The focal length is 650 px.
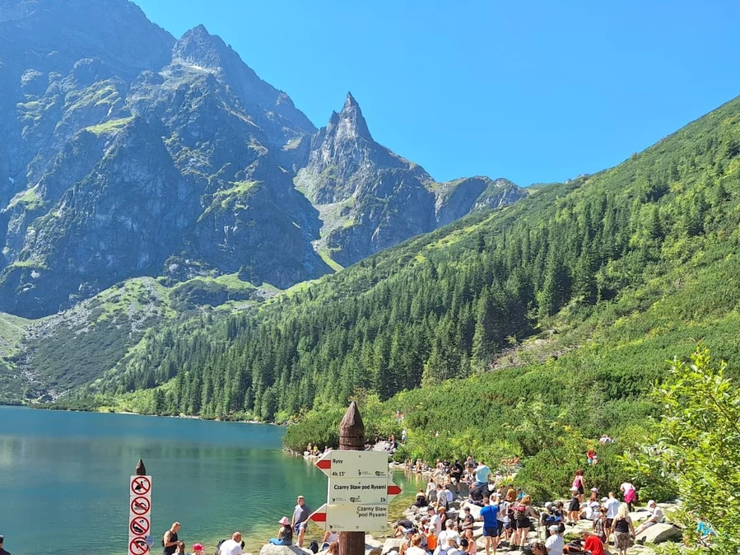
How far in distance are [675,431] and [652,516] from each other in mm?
19238

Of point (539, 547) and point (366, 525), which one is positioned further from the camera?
point (539, 547)

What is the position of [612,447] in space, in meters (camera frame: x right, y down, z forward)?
(13.62, 9.62, 38.00)

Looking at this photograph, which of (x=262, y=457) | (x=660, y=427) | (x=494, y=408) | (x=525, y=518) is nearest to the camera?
(x=660, y=427)

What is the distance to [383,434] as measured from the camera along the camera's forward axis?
7426 cm

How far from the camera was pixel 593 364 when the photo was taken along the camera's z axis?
66.5 m

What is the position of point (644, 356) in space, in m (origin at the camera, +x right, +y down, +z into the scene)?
(26.94, 7.85, 66.65)

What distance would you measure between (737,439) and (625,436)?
3587 centimetres

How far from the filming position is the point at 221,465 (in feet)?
222

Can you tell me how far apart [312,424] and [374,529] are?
7287 centimetres

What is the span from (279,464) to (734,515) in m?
63.7

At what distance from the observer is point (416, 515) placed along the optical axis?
113 ft

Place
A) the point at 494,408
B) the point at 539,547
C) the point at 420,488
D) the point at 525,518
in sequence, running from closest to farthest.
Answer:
the point at 539,547 < the point at 525,518 < the point at 420,488 < the point at 494,408

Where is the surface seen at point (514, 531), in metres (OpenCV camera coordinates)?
(5.57, 9.88, 25.77)

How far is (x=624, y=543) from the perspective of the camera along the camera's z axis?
23209 millimetres

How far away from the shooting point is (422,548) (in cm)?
2185

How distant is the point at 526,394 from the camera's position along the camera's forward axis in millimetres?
63629

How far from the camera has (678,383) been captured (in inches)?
363

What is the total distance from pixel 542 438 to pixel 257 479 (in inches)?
1060

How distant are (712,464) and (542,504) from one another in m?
28.7

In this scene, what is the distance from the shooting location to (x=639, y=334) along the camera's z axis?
80.5 metres

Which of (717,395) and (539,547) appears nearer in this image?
(717,395)

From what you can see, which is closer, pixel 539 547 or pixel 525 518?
pixel 539 547
